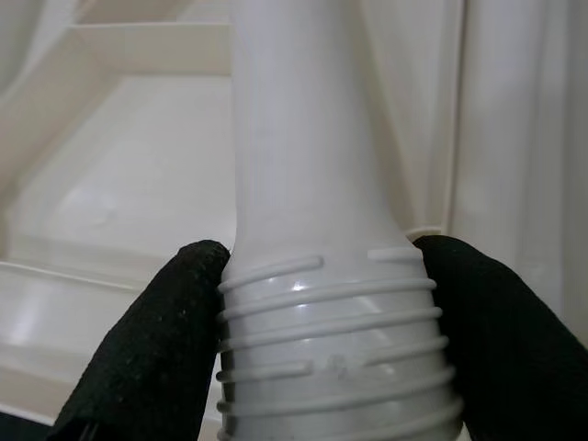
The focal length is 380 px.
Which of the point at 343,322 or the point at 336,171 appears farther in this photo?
the point at 336,171

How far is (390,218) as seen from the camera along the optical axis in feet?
0.280

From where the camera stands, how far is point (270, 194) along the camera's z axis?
8.5 cm

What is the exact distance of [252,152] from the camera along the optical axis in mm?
94

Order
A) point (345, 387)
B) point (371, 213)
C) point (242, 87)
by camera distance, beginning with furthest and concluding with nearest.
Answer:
point (242, 87) > point (371, 213) > point (345, 387)

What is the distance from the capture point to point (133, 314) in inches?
2.63

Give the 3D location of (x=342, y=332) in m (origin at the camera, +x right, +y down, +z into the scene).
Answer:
(0.007, 0.019, 0.063)

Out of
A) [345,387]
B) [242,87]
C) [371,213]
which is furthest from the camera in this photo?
[242,87]

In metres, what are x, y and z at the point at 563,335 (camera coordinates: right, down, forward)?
(0.042, 0.019, 0.059)

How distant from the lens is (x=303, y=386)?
2.42 inches

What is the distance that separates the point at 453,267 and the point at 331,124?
0.044 meters

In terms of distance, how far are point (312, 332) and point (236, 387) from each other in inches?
0.78

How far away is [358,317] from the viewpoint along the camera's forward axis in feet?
0.209

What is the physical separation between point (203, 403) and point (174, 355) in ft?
0.047

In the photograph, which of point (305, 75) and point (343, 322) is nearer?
point (343, 322)

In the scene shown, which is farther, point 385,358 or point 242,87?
point 242,87

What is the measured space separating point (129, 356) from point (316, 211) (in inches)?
1.73

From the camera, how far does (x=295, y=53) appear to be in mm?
100

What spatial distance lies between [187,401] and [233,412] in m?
0.010

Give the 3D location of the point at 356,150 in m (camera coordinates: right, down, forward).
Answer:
(0.014, -0.017, 0.091)

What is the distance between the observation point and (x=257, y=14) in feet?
0.350

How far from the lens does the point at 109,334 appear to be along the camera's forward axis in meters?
0.065
